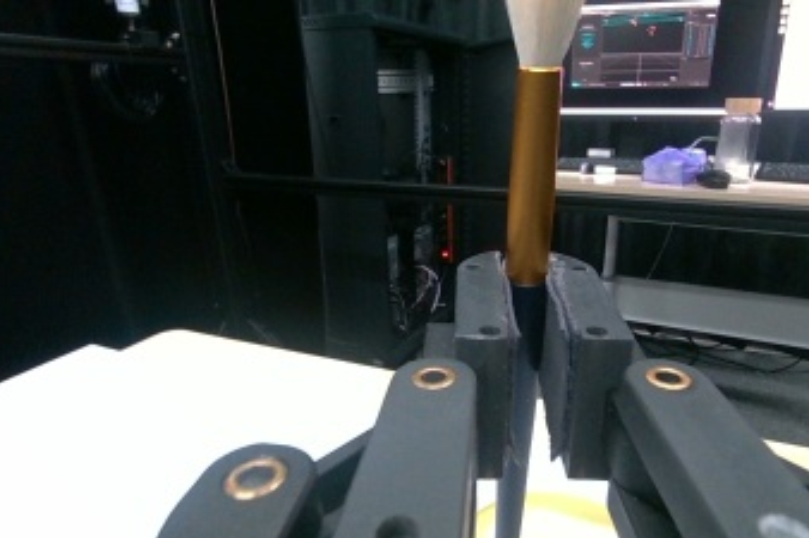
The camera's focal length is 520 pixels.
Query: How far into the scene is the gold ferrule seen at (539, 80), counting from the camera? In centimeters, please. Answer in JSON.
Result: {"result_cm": 8.9}
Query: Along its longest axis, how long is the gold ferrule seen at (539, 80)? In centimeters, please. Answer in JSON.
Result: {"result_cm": 4.0}
